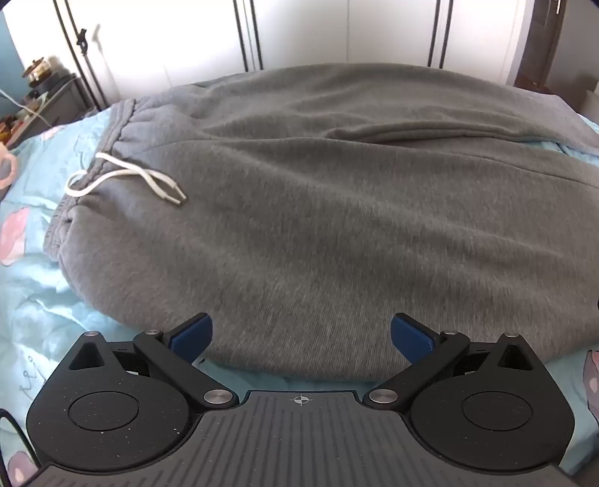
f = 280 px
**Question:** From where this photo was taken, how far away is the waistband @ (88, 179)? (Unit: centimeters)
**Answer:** 26.7 centimeters

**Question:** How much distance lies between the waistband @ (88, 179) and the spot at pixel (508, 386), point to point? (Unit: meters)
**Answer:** 0.402 meters

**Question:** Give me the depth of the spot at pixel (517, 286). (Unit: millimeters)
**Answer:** 148 millimeters

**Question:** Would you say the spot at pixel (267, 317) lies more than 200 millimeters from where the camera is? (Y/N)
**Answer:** N

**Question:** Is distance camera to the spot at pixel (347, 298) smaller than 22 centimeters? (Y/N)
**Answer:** Y

